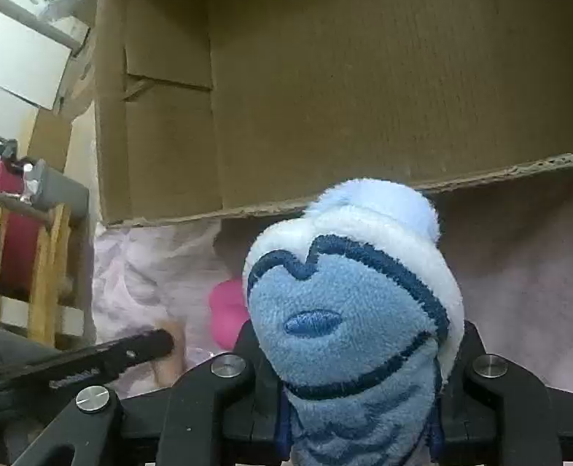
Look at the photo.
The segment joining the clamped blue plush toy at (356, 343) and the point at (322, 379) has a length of 0.4 inches.
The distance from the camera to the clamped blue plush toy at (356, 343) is 2.8 inches.
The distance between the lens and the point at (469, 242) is 8.0 inches.
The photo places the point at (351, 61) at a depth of 10.0 inches.
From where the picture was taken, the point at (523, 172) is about 4.6 inches away.
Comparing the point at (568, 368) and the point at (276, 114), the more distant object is the point at (276, 114).
